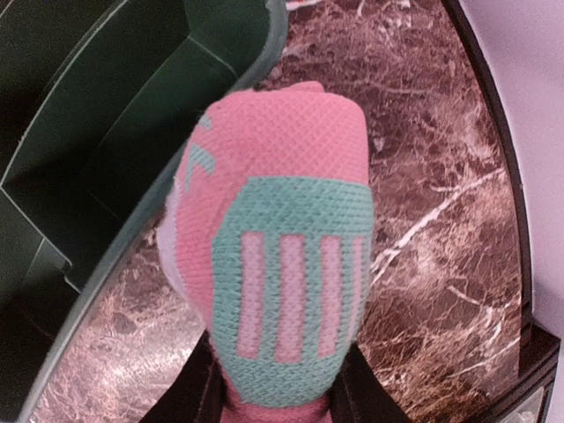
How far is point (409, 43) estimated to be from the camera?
163 mm

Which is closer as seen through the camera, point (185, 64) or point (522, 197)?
point (185, 64)

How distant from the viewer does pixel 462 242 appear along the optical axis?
18.4 centimetres

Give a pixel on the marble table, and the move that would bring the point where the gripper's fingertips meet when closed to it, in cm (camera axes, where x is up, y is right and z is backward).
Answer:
[441,219], offset (2.5, 11.0, -9.9)

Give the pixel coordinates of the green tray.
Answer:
(105, 115)

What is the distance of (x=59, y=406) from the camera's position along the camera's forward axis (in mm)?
171

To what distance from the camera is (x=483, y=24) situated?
189mm

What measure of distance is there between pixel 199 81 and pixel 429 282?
195 mm

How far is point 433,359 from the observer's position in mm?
195

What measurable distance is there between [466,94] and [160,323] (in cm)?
25.5

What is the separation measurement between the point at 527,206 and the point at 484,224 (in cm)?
9.8

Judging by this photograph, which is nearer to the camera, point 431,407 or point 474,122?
point 474,122

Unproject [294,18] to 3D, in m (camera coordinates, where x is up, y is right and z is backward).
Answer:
(0.116, 0.013, -0.155)

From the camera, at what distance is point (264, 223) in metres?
0.054

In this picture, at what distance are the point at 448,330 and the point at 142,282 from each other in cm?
21.9

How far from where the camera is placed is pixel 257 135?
5.6cm

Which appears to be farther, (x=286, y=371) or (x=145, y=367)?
(x=145, y=367)

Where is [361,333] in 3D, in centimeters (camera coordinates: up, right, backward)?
(-8.0, 5.9, -18.4)

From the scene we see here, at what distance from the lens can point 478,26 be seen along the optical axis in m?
0.193
